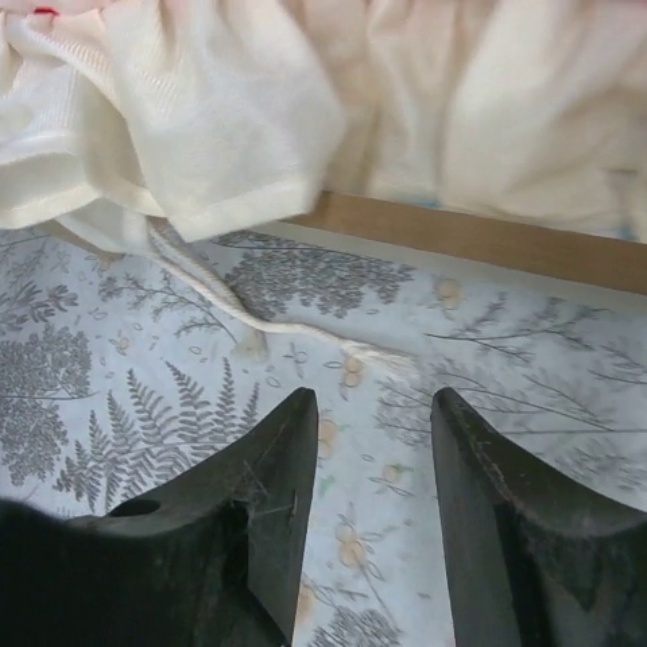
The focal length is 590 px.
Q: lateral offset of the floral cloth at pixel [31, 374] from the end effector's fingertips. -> 9.2 inches left.
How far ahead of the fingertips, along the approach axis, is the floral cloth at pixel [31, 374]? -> 5.8 inches.
